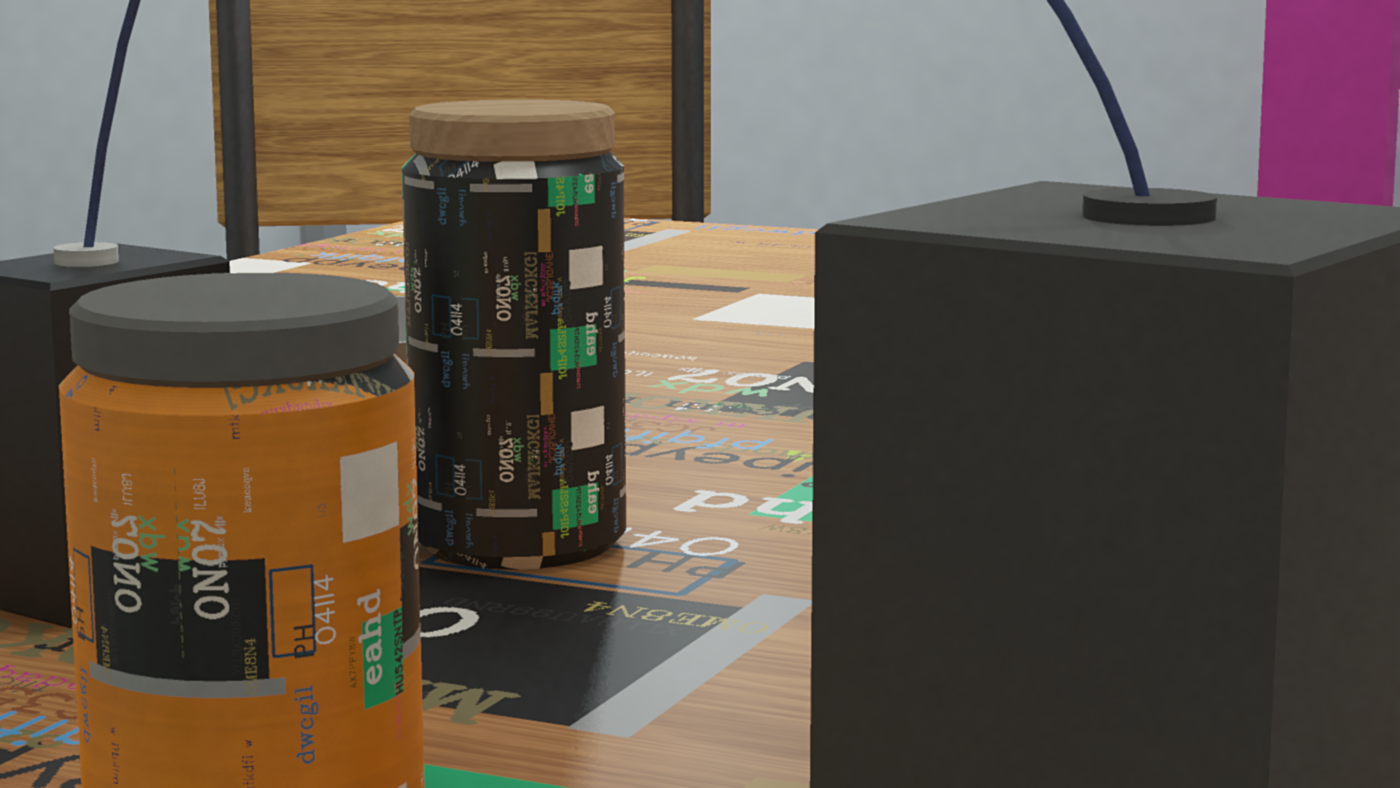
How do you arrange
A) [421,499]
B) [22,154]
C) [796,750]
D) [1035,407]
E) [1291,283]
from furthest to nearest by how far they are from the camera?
[22,154], [421,499], [796,750], [1035,407], [1291,283]

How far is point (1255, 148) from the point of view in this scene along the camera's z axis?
3.669 m

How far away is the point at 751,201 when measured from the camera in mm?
3582

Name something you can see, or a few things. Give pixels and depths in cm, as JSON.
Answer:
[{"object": "jar", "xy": [243, 534], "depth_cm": 53.0}]

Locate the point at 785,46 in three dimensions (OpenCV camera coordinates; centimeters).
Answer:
(12.7, -51.7, 354.2)

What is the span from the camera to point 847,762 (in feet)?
1.810

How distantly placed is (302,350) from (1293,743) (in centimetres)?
23.0

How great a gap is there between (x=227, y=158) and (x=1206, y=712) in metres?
1.600

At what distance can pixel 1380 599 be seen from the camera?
1.750 feet

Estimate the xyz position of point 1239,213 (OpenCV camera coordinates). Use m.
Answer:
(0.124, -0.042, 0.549)

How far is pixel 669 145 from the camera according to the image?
2.048 meters

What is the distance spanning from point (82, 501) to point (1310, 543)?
271 millimetres

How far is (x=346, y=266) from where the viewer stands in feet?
4.862

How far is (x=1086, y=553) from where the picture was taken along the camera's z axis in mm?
506

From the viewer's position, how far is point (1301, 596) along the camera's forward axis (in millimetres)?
493

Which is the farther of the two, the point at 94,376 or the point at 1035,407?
the point at 94,376

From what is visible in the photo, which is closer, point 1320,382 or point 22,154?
point 1320,382

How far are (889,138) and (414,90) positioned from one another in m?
1.671
